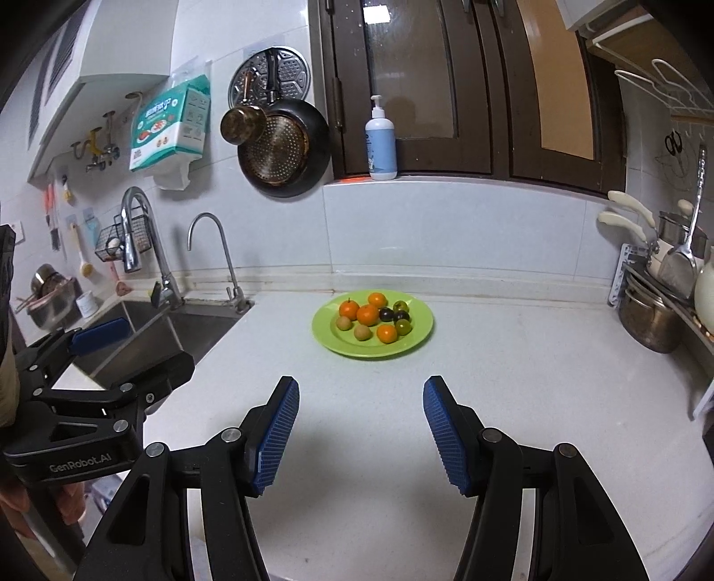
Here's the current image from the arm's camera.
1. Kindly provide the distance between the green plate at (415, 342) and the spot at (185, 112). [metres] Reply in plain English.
The distance of the green plate at (415, 342) from the spot at (185, 112) is about 0.687 meters.
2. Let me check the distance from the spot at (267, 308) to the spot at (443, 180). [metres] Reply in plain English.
As the crow flies, the spot at (267, 308) to the spot at (443, 180) is 0.468 meters.
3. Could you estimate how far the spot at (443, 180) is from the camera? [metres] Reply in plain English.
From the lens, the spot at (443, 180) is about 0.490 meters away.
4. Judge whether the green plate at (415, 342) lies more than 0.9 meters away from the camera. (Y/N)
N
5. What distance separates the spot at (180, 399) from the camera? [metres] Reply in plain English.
From the viewpoint of this photo, the spot at (180, 399) is 0.356 meters away.
